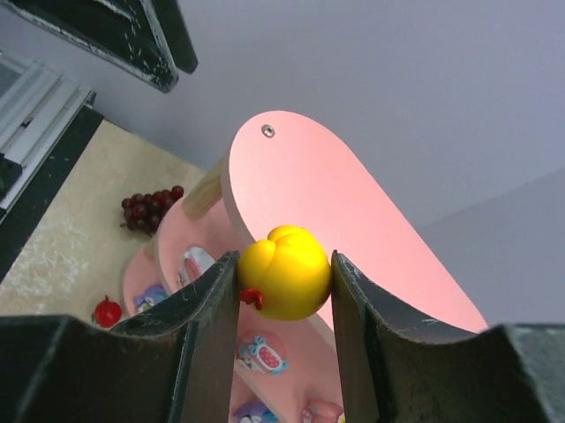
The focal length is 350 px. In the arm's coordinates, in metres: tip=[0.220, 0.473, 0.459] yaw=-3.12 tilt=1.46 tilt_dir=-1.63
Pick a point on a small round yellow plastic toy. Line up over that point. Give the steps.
Small round yellow plastic toy: at (283, 269)
Going straight down, the gripper lands at: (286, 258)
Offset right in the image ≈ -0.014 m
Offset up in the image ≈ -0.015 m
Image right, in the arm's axes = (cos(yaw), sin(yaw)) = (cos(-3.12), sin(-3.12)) = (-1.000, -0.022)
Image up, in the arm's axes = (-sin(yaw), cos(yaw)) = (0.022, -1.000)
Move = offset right * image right + offset up * image up = -0.014 * (-1.000, -0.022) + (-0.015) * (0.022, -1.000) = (0.014, 0.015) m
New position = tip + move = (0.220, 0.473) + (0.014, 0.015) = (0.234, 0.488) m
Length of the move = sqrt(0.014^2 + 0.015^2) = 0.021 m
Lined up already (within 0.02 m)? 0.021 >= 0.02, so no
